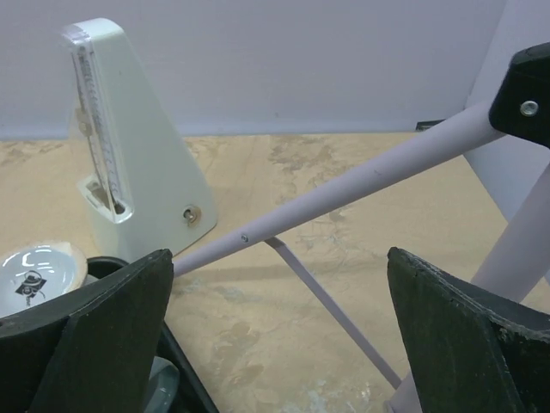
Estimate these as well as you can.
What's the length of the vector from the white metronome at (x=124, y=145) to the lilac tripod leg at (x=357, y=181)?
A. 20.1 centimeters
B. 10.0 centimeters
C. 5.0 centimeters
A. 20.1 centimeters
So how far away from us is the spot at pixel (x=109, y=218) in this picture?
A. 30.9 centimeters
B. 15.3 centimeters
A. 30.9 centimeters
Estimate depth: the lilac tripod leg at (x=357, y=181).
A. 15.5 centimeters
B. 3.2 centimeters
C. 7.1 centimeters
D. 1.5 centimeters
A. 15.5 centimeters
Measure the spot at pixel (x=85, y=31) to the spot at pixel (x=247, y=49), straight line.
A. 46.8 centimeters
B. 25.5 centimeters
B. 25.5 centimeters
